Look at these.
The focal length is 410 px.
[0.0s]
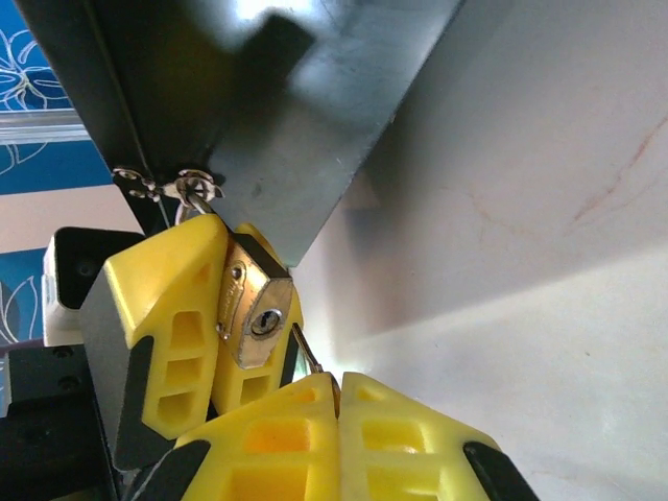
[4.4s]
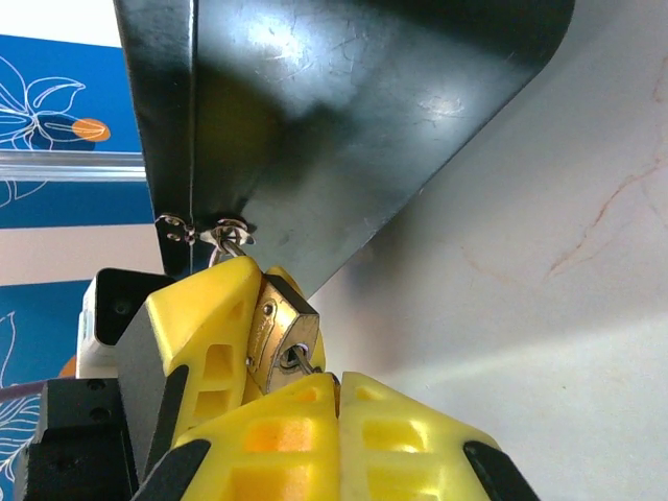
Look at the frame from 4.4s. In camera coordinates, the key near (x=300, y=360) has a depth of 121 millimeters.
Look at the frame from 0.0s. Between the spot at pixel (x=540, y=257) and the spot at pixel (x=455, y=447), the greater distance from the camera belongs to the spot at pixel (x=540, y=257).
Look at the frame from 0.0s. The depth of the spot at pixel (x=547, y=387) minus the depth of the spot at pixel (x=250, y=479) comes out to 70 millimeters.
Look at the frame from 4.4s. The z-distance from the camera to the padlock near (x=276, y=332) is 117 millimeters.
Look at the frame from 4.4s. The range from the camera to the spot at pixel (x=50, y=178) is 784 millimeters.
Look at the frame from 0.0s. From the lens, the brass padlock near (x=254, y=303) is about 107 millimeters away.
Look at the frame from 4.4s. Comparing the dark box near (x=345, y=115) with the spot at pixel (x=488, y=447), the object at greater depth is the dark box near (x=345, y=115).
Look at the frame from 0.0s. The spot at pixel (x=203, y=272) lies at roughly 113 millimeters from the camera.
